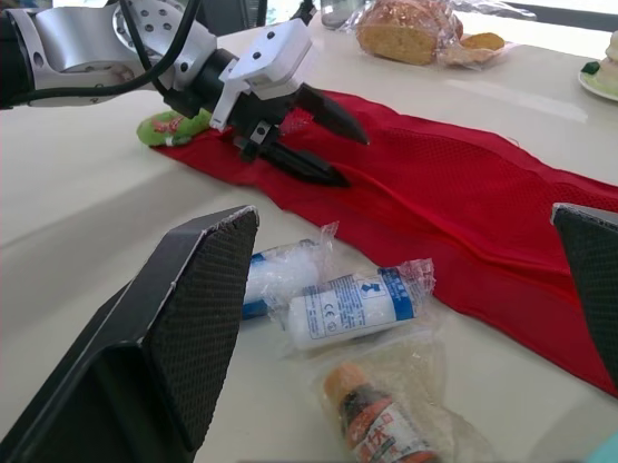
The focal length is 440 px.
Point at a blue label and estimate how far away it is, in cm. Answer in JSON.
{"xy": [390, 274], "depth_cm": 25.4}
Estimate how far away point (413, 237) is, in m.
0.302
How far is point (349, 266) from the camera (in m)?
0.289
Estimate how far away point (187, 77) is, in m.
0.323
